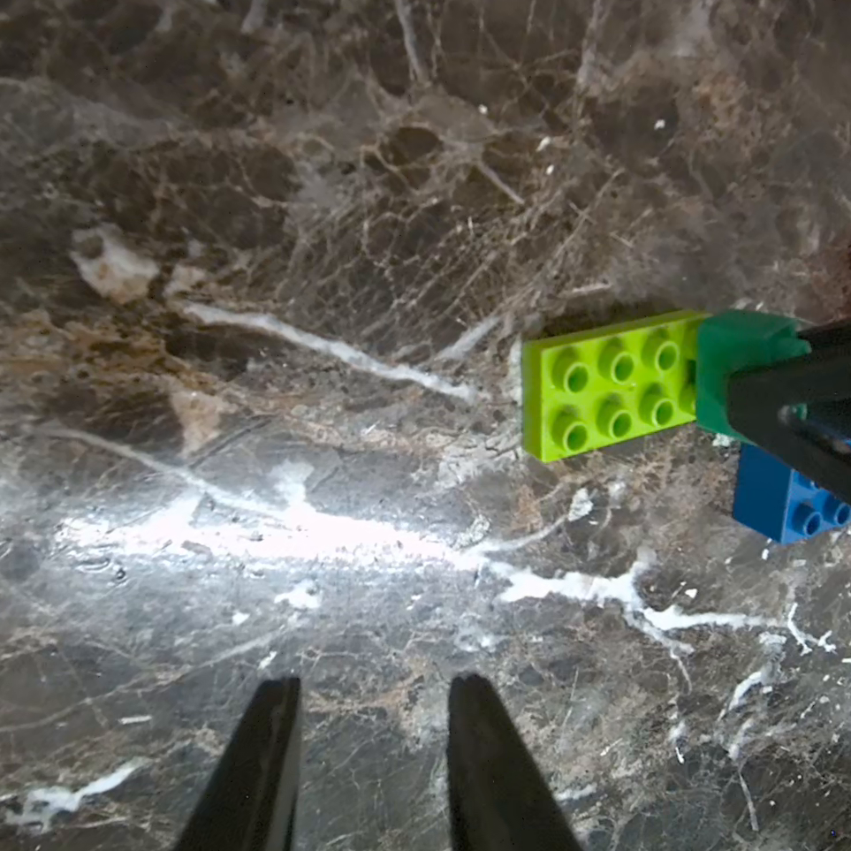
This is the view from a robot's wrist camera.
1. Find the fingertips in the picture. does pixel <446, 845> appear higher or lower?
Lower.
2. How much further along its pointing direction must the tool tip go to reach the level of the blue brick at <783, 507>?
9.8 cm.
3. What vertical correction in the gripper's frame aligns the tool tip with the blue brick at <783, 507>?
Down 4.3 cm.
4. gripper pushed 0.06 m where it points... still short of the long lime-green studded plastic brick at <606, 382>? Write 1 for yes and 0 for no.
1
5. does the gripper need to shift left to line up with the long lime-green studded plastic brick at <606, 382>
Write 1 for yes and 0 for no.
0
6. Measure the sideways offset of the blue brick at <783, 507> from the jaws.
Right 14.1 cm.
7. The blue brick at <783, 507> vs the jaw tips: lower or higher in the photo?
Higher.
